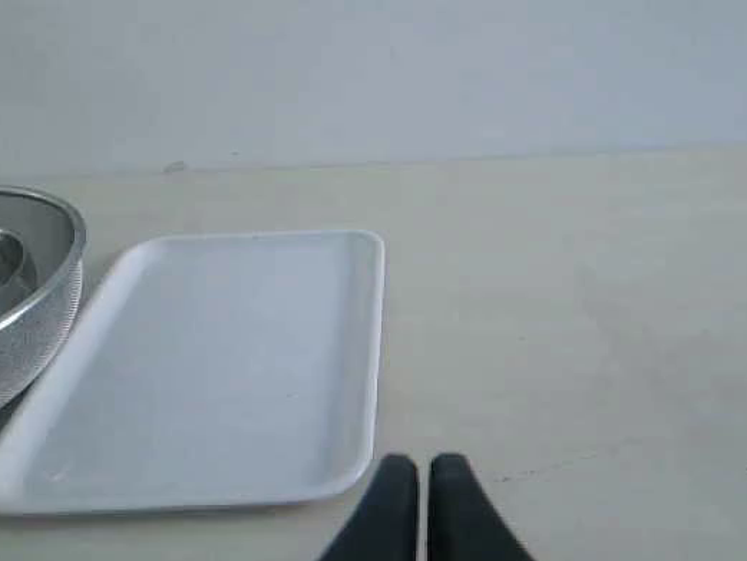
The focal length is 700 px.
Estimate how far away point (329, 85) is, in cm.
63.1
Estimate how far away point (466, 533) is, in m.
0.089
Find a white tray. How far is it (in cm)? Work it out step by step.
Location: (211, 380)
Opposite edges: (42, 377), (377, 365)
Size in the image = sqrt((377 - 42)^2 + (377 - 365)^2) = 335 px
True size ≈ 19.6 cm
Distance = focal length * true size / size in the image = 700 * 19.6 / 335 = 41.0 cm
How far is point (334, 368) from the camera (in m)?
0.428
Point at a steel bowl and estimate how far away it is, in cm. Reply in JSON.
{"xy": [29, 230], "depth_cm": 45.1}
